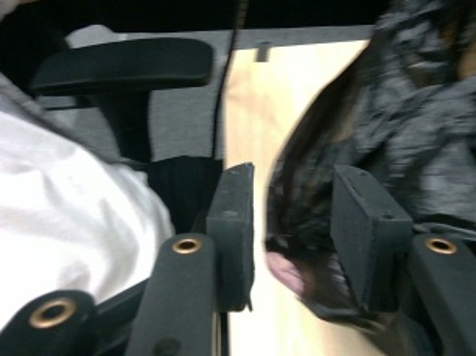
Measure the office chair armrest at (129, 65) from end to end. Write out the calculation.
Actual size ~ 25.5 cm
Opposite edges: (37, 73), (212, 59)
Apparent size = sqrt((212 - 37)**2 + (73 - 59)**2) = 176 px
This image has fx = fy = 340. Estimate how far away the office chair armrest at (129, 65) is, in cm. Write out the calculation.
Distance from the camera = focal length * actual size / apparent size = 340 * 25.5 / 176 = 49.3 cm
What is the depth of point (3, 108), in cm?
33.5
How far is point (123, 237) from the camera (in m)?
0.34
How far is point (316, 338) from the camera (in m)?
0.35
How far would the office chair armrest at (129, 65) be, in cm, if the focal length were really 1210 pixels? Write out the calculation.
Distance from the camera = focal length * actual size / apparent size = 1210 * 25.5 / 176 = 175.3 cm
